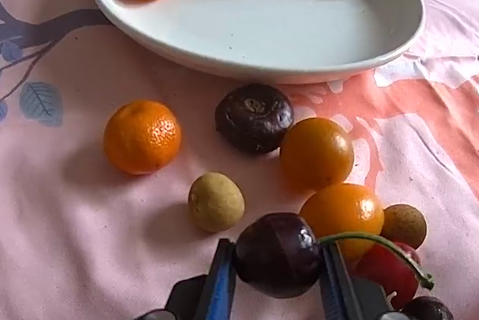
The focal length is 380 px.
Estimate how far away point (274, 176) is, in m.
0.195
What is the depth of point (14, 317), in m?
0.128
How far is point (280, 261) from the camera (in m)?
0.109
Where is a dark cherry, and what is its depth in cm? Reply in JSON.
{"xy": [276, 255], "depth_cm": 11.0}
